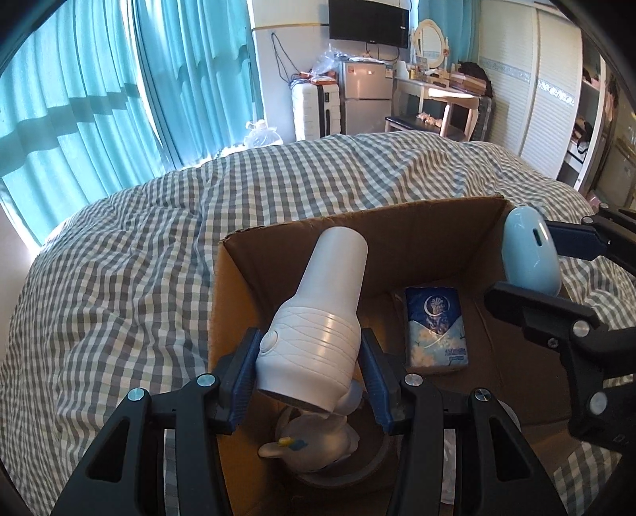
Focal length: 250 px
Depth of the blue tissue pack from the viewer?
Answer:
17.6 cm
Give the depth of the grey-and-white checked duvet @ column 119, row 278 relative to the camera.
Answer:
22.4 cm
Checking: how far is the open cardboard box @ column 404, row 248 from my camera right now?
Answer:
17.4 cm
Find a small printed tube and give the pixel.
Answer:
no small printed tube in this image
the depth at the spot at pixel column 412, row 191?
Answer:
31.5 cm
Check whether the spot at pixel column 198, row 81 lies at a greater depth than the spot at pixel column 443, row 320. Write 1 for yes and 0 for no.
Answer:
1
